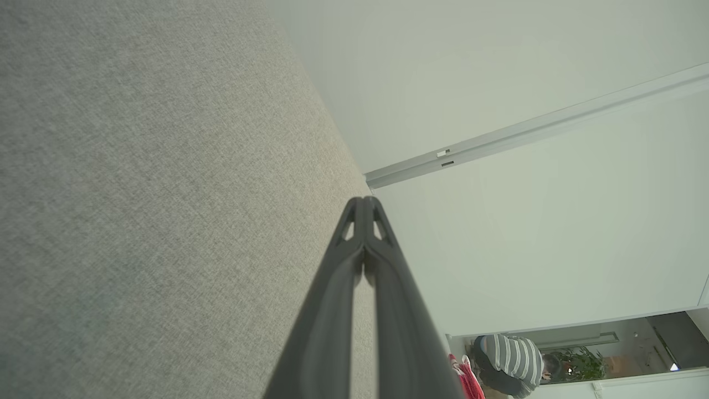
Compute the depth of the person near x=512, y=357 in camera coordinates. Use cm. Round it.
Answer:
254cm
Roughly how much farther back than the point at x=115, y=15 is the point at x=404, y=129? Use cm. Round it.
Answer:
56cm
Find out if the point at x=145, y=174 is farther than 30cm from the camera
Answer:
nope
How much distance separates the camera from the point at x=153, y=269? Use cm. Round it.
Answer:
13cm
How far away from the viewer does the point at x=464, y=315 sit? Use cm. Round it.
Answer:
119cm
Find the distance between the point at x=646, y=374 and the camera. Use cm. Round it.
Answer:
286cm
The point at x=108, y=76 — depth? Use cm. Round it.
Answer:
13cm
